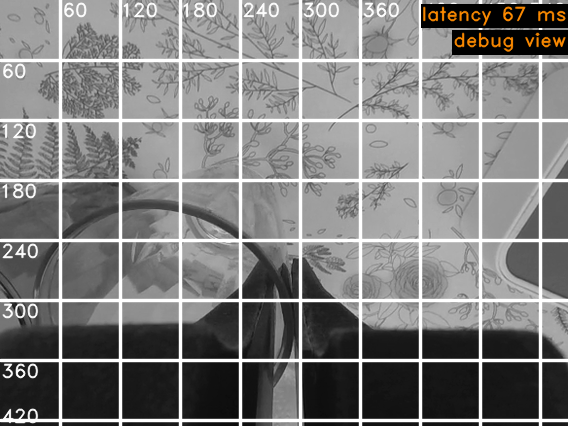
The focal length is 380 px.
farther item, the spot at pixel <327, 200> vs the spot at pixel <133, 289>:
The spot at pixel <327, 200>
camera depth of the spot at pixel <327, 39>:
23.1 cm
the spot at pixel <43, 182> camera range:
27.7 cm
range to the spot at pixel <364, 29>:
22.8 cm
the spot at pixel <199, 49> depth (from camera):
24.0 cm
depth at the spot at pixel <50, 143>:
26.8 cm
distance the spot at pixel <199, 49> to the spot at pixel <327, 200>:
12.7 cm
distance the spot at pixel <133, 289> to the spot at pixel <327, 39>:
17.8 cm
